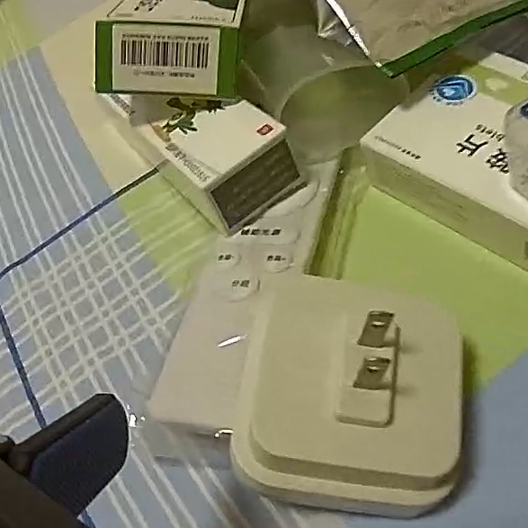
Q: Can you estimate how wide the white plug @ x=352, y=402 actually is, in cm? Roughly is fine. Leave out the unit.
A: 6
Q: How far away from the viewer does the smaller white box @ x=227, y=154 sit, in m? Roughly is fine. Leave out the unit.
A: 0.24
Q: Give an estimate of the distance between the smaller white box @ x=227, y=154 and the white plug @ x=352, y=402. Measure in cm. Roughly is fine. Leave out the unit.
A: 11
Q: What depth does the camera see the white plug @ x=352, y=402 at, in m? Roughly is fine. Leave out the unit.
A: 0.17
